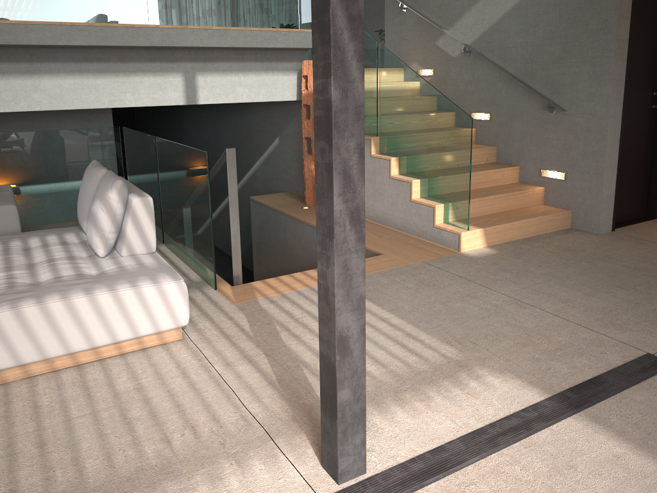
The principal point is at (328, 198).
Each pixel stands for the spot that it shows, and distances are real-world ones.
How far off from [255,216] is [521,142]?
3266mm

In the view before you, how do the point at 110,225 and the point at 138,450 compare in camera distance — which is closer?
the point at 138,450

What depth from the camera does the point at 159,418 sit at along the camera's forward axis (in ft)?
8.16

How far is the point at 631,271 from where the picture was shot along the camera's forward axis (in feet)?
13.8

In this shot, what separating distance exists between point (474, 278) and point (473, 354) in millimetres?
1194

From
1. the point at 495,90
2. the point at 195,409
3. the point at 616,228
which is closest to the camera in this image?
the point at 195,409

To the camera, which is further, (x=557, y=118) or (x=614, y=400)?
(x=557, y=118)

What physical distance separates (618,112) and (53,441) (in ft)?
16.1

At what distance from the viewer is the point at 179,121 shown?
11317 mm

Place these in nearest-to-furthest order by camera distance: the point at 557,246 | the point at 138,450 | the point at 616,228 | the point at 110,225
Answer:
the point at 138,450, the point at 110,225, the point at 557,246, the point at 616,228

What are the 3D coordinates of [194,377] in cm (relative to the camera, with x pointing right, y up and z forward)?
(-67, -89, 283)

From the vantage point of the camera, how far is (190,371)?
9.46ft

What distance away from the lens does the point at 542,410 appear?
2491 mm

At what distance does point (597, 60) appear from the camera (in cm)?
500

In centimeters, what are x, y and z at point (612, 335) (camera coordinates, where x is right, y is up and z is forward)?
(160, -77, 320)

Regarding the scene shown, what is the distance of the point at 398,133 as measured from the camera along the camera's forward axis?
542 cm

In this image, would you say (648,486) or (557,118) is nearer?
(648,486)

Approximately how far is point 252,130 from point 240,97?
6.60 ft

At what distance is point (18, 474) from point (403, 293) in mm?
2452

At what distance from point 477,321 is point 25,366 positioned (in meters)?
2.48

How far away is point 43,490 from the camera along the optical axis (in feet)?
6.77

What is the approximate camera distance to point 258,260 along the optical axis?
718 centimetres

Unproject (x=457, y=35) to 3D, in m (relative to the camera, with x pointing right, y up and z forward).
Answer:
(1.46, 1.85, 6.43)
